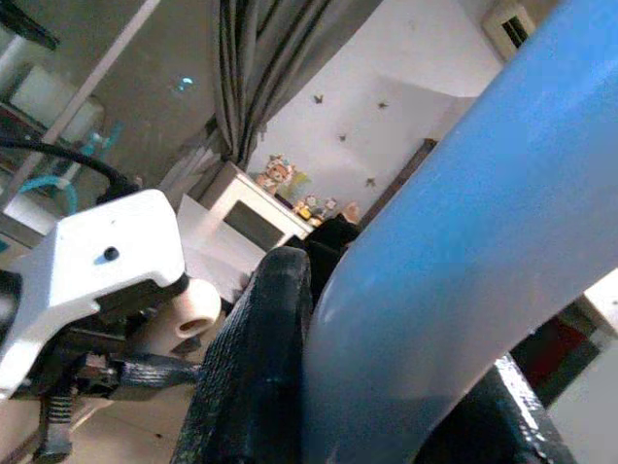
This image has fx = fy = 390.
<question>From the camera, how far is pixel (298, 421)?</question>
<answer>Roughly 62 millimeters.</answer>
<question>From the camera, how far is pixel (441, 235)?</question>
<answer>Roughly 71 millimeters.</answer>
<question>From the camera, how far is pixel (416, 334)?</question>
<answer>Roughly 71 millimeters.</answer>
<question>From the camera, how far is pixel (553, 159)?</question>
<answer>Roughly 65 millimeters.</answer>
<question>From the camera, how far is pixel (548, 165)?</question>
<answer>Roughly 65 millimeters.</answer>
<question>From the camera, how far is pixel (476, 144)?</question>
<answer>Roughly 71 millimeters.</answer>
